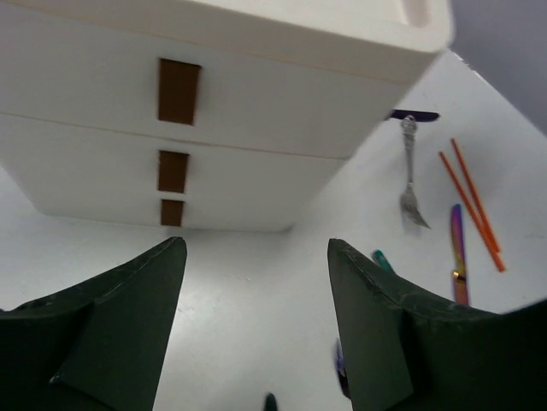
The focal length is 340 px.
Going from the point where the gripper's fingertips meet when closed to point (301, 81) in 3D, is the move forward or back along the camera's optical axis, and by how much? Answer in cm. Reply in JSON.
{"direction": "forward", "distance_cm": 2.9}

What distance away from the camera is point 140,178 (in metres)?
0.26

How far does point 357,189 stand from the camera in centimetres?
43.6

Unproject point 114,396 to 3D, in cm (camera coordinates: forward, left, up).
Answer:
(8.4, 3.9, -4.8)

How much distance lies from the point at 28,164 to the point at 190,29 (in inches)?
6.97

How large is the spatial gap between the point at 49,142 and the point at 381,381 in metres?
0.23

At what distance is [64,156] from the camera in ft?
0.76

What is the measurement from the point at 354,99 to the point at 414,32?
4.4 centimetres

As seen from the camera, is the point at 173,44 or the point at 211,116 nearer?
the point at 173,44

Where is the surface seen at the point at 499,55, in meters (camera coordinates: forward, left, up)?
(0.655, -0.459, 0.302)

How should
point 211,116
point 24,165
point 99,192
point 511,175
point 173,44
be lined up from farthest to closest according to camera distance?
point 511,175 > point 99,192 > point 24,165 > point 211,116 > point 173,44

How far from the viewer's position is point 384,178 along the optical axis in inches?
17.98

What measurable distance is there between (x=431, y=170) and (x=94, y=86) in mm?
455

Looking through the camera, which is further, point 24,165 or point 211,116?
point 24,165

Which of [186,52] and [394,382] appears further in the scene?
[186,52]

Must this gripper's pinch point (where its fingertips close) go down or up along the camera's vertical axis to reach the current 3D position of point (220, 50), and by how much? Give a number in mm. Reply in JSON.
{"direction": "up", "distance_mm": 90}

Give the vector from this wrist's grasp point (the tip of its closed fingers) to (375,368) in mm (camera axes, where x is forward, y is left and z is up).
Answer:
(-67, -32, -23)

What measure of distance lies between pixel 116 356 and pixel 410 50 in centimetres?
18.3

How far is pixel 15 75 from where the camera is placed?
0.17 metres

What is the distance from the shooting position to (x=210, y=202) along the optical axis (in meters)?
0.30

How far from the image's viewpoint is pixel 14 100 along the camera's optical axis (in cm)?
18.4

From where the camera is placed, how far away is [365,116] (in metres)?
0.21

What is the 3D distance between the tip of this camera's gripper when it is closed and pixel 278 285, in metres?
0.21

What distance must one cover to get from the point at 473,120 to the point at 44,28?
624 mm

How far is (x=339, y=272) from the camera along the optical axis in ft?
0.41

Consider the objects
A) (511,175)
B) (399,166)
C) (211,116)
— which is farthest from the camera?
(511,175)

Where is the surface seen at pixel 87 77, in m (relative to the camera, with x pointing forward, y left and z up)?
(0.169, 0.091, 0.066)
